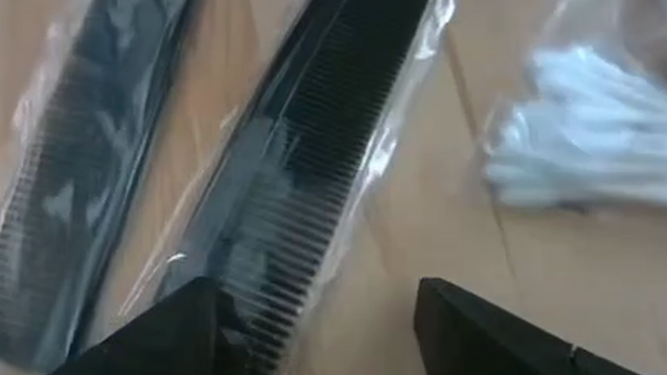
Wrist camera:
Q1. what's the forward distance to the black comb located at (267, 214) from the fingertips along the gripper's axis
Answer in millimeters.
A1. 16 millimeters

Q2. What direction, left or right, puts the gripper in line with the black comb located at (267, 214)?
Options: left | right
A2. left

